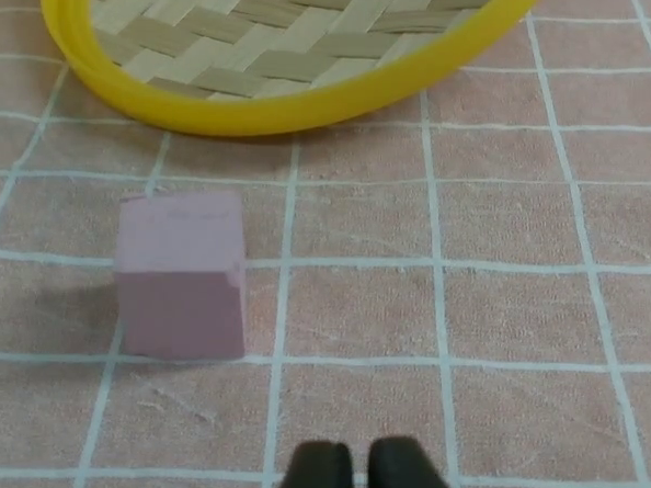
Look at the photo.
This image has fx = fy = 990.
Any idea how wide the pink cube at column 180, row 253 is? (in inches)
1.4 in
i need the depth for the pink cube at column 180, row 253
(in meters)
The pink cube at column 180, row 253 sits about 0.268 m away.
